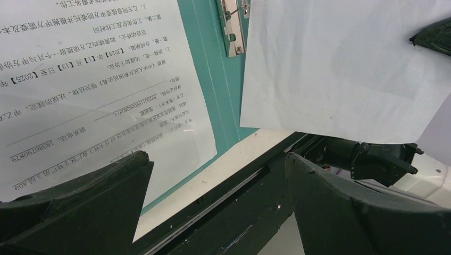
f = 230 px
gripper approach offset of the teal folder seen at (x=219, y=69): 13 cm
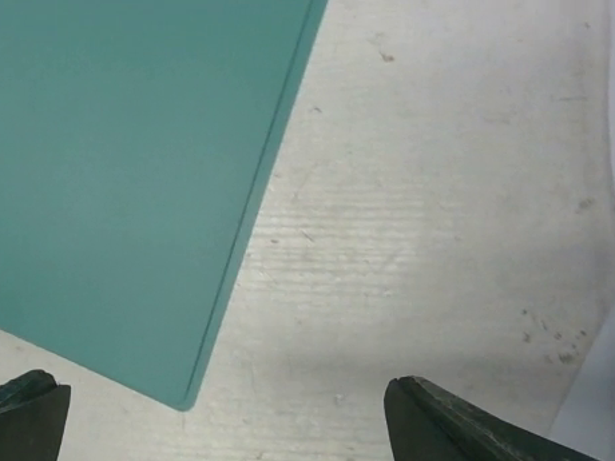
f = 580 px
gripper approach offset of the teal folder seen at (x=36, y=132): 15 cm
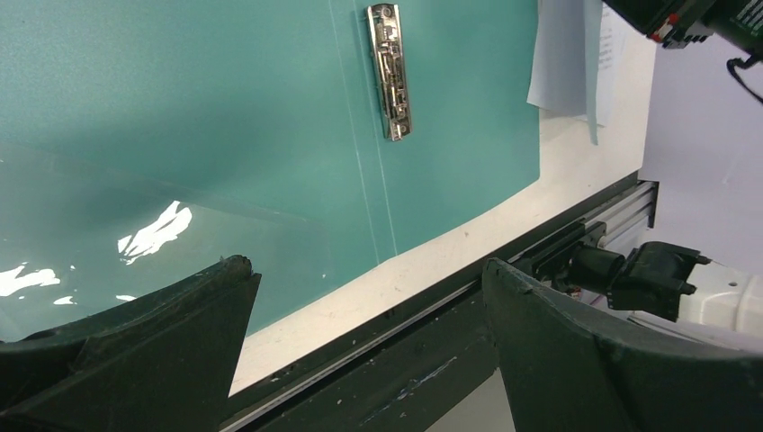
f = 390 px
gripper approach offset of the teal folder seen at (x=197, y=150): 10 cm
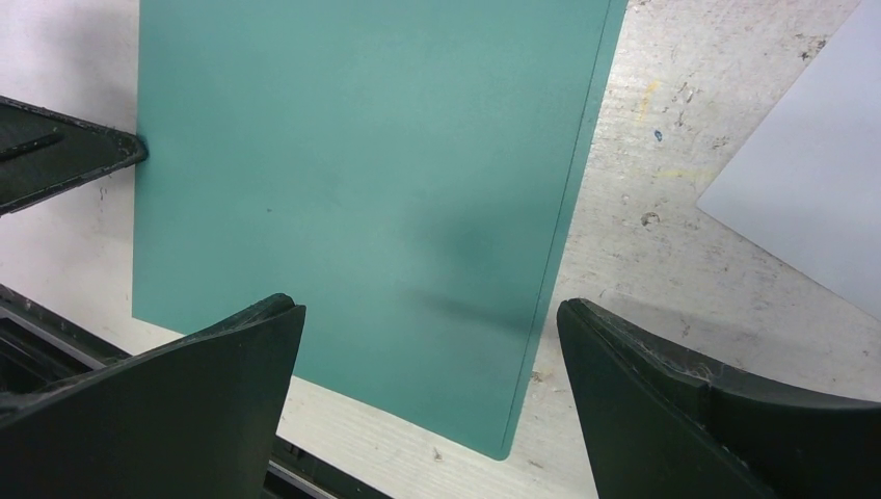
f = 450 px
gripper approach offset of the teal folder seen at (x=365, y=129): 10 cm
